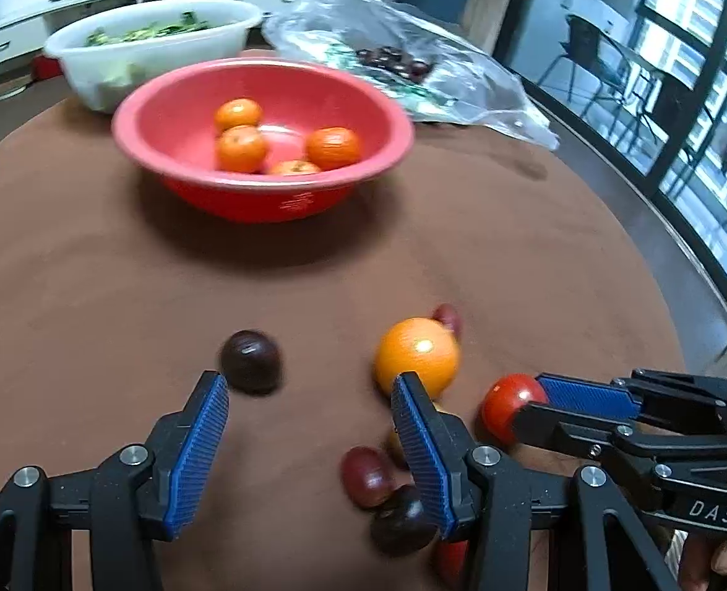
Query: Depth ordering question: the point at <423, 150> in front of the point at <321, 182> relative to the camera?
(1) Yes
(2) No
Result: 2
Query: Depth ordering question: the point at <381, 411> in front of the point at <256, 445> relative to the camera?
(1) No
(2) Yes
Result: 1
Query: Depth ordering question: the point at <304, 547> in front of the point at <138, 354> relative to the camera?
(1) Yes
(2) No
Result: 1
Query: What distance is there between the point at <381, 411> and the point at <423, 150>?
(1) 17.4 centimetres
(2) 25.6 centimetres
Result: 2
